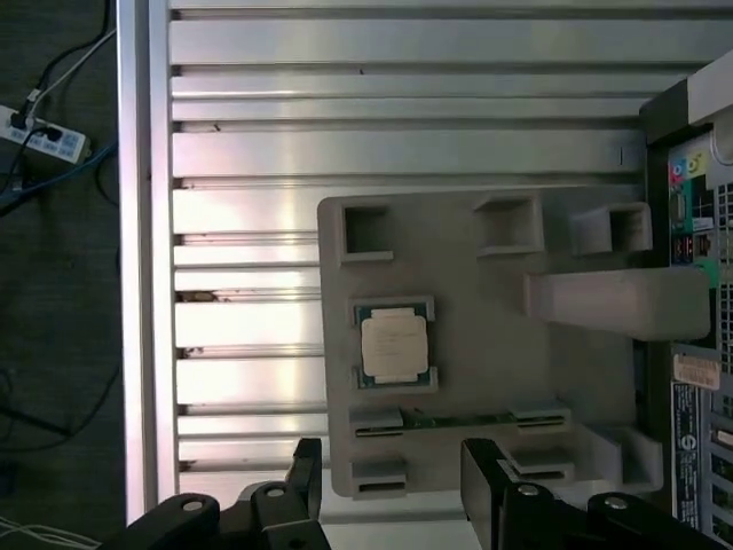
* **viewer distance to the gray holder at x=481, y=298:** 313 millimeters
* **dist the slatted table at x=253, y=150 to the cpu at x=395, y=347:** 167 millimeters
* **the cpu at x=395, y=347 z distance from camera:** 297 millimeters
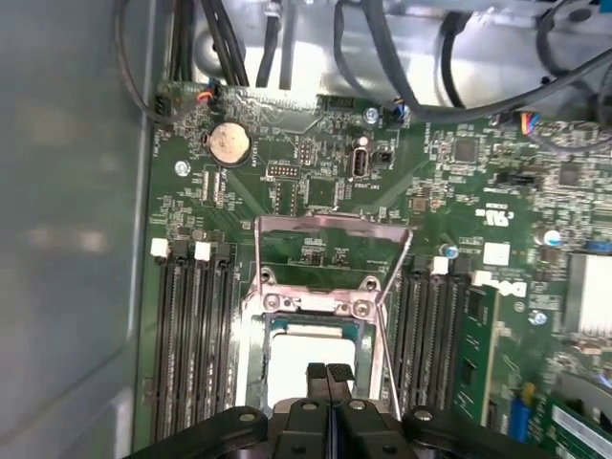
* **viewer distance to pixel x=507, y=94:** 215 millimeters
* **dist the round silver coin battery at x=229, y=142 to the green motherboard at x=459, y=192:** 124 millimeters
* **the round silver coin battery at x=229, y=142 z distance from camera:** 192 millimeters
